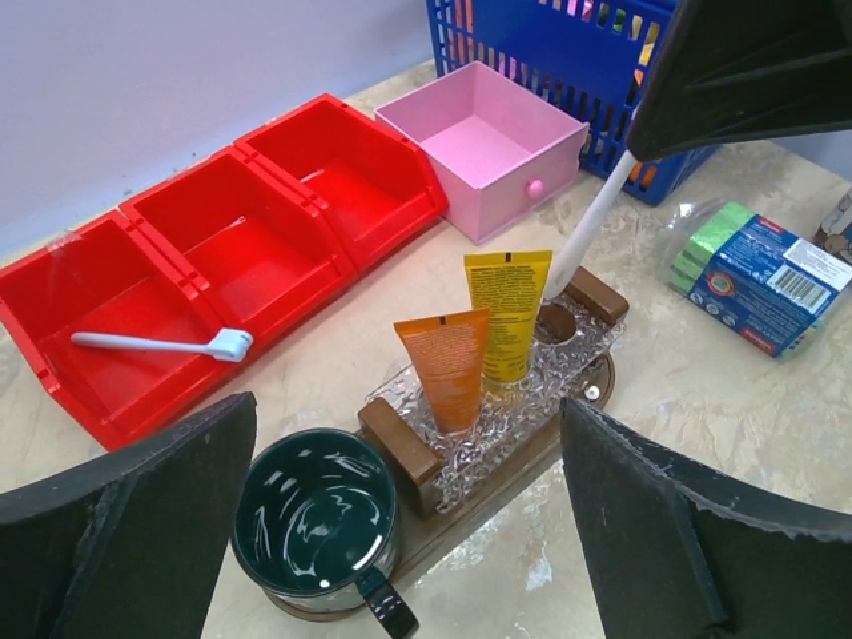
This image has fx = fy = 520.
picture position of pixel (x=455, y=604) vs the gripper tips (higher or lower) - lower
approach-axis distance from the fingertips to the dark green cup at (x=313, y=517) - 4.8 centimetres
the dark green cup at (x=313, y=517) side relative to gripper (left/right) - left
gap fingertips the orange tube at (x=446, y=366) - 12.5 centimetres
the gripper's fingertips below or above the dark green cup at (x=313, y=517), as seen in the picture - above
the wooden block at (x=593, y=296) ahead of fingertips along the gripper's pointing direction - 17.1 centimetres
